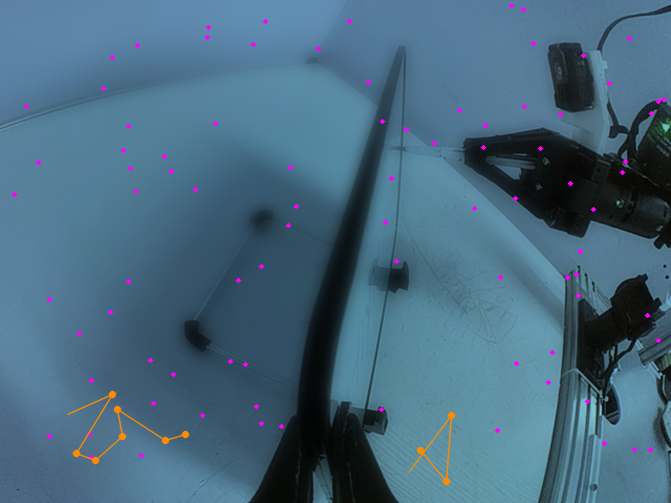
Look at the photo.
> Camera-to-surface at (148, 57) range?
433 millimeters.
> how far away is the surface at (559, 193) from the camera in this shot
232 millimeters.
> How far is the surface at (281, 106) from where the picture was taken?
538 millimeters.
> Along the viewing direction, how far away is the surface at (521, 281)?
529 millimeters.
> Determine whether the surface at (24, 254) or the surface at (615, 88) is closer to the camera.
The surface at (24, 254).
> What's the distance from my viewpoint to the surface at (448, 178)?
634 millimeters.
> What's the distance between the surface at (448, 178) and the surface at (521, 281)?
232 millimeters.
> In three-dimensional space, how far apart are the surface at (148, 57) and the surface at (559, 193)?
540 millimeters.
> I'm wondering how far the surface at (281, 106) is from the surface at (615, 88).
607 millimeters.
